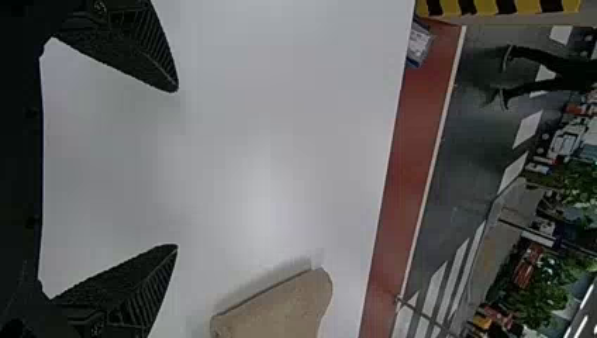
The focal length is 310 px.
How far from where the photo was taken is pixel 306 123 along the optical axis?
13.85 inches

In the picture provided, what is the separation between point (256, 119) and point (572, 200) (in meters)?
9.718

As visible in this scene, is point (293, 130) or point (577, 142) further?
point (577, 142)

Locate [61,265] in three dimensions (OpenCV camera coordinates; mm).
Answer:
(-173, 71, 219)

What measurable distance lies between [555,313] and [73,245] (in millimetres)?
11594

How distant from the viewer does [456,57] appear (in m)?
2.581

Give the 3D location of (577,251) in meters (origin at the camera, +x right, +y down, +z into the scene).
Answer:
(7.635, 2.289, 8.262)

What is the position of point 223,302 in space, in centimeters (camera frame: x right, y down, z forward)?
(-8.7, 15.4, 34.8)

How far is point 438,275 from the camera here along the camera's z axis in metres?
4.454

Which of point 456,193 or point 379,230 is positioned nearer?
point 379,230

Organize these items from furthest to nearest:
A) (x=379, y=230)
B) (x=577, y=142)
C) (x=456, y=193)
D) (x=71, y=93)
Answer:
(x=577, y=142) > (x=456, y=193) > (x=379, y=230) > (x=71, y=93)

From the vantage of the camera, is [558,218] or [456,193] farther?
[558,218]

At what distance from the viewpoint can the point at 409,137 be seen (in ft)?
7.868

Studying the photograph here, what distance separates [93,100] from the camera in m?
0.203

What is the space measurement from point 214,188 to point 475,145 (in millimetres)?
4190

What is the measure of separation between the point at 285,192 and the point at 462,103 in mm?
3191

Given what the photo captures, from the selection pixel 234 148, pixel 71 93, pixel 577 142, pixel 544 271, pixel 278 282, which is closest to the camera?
pixel 71 93

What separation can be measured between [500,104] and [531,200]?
19.693 feet

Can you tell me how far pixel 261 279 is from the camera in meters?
0.382

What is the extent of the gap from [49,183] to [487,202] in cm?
642.5

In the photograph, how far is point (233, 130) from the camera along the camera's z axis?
0.940 feet

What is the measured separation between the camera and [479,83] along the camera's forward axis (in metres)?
3.208

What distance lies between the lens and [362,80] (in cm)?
40.2
